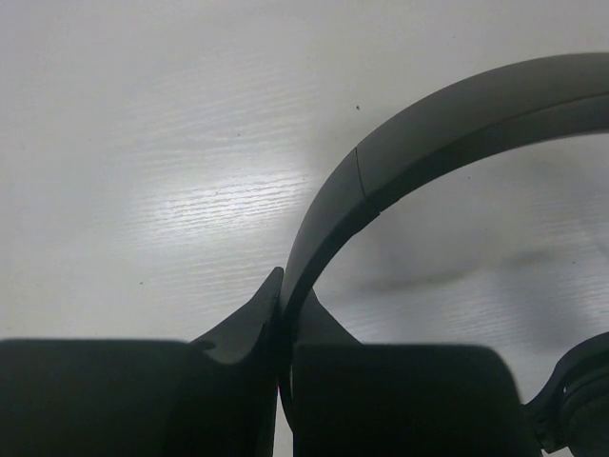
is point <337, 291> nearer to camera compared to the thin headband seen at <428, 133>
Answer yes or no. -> no
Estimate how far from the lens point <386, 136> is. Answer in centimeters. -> 7.9 centimeters
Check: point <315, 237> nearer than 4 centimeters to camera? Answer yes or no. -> no
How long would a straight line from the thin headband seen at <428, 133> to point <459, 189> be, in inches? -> 7.4 inches
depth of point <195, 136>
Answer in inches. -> 9.6 inches
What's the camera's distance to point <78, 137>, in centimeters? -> 24.9 centimeters
